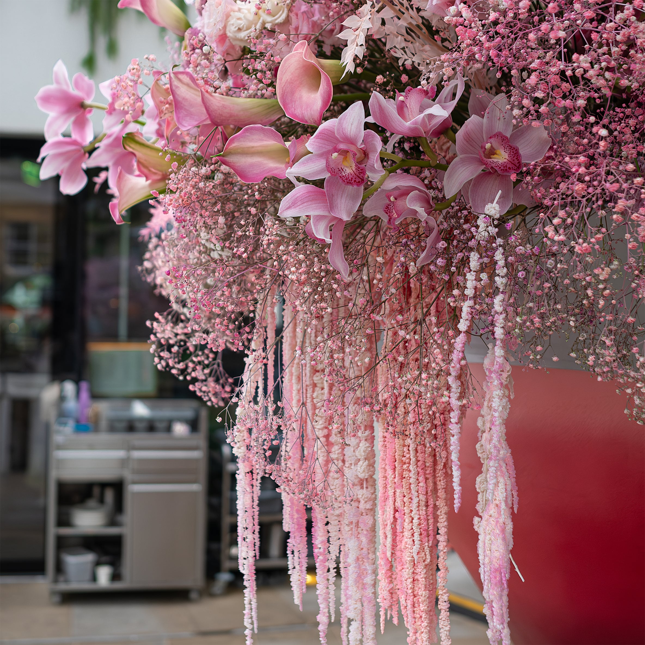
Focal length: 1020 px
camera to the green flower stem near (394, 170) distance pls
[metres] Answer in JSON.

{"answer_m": 0.958}

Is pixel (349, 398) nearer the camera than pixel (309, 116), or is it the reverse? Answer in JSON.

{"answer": "pixel (309, 116)"}

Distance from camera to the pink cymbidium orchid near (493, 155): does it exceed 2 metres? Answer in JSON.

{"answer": false}

